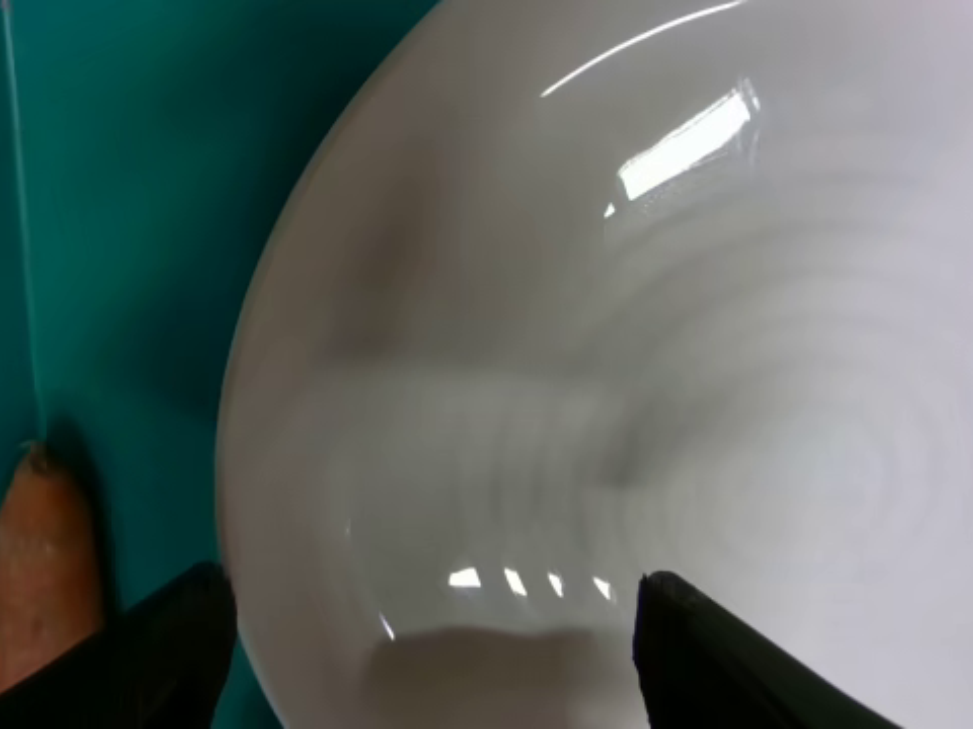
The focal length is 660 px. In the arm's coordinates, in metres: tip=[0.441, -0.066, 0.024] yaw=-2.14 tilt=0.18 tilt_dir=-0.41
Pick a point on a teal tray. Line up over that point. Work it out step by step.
Teal tray: at (82, 134)
Spot straight below the gripper: (436, 524)
Gap right in the image ≈ -0.057 m
Gap up in the image ≈ 0.065 m
Image right, in the arm's axes = (cos(yaw), sin(yaw)) = (cos(-2.14), sin(-2.14)) = (-0.539, -0.842)
Image up, in the arm's axes = (-sin(yaw), cos(yaw)) = (0.842, -0.539)
Move = gap right × image right + gap up × image up = -0.057 × (-0.539, -0.842) + 0.065 × (0.842, -0.539) = (0.085, 0.013) m
New position = tip + move = (0.441, -0.066) + (0.085, 0.013) = (0.526, -0.053) m
Length of the move = √(0.085² + 0.013²) = 0.086 m
Lined up to begin with (within 0.02 m)? 0.086 ≥ 0.02, so no
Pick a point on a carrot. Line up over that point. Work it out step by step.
Carrot: at (45, 586)
Spot straight below the gripper: (436, 524)
Gap right in the image ≈ -0.066 m
Gap up in the image ≈ -0.009 m
Image right, in the arm's axes = (cos(yaw), sin(yaw)) = (cos(-2.14), sin(-2.14)) = (-0.539, -0.842)
Image up, in the arm's axes = (-sin(yaw), cos(yaw)) = (0.842, -0.539)
Move = gap right × image right + gap up × image up = -0.066 × (-0.539, -0.842) + (-0.009) × (0.842, -0.539) = (0.028, 0.060) m
New position = tip + move = (0.441, -0.066) + (0.028, 0.060) = (0.469, -0.006) m
Length of the move = √(0.028² + 0.060²) = 0.066 m
Lined up to begin with (within 0.02 m)? 0.066 ≥ 0.02, so no
